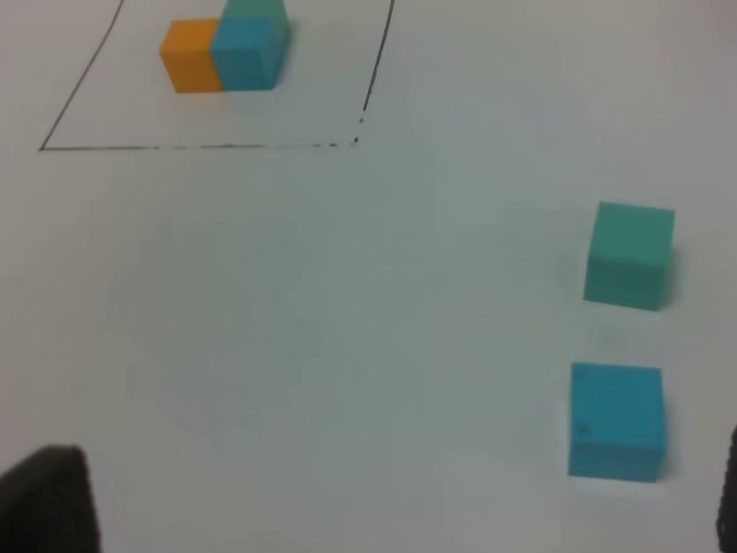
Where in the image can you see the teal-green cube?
(628,253)

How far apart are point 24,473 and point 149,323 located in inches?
13.87

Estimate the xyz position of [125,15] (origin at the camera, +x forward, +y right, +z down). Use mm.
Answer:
(672, -209, -224)

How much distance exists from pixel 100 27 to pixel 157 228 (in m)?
0.264

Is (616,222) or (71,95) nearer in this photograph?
(616,222)

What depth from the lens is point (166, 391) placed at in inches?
16.39

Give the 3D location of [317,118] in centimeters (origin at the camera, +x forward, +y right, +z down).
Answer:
(54.9, -3.6, -11.2)

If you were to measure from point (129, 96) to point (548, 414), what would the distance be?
404mm

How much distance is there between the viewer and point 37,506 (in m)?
0.101

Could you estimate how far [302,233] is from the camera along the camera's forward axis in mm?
478

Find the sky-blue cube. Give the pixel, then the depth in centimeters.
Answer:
[617,420], 33.5 centimeters

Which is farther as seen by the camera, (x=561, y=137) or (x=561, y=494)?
(x=561, y=137)

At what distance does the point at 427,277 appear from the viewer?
44.2 cm

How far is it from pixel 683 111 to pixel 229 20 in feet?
1.063

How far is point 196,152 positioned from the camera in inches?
21.36

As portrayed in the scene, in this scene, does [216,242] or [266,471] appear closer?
[266,471]

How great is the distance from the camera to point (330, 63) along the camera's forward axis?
58.8 centimetres

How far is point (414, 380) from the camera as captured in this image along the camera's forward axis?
39.9 cm

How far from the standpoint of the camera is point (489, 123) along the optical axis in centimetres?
52.0
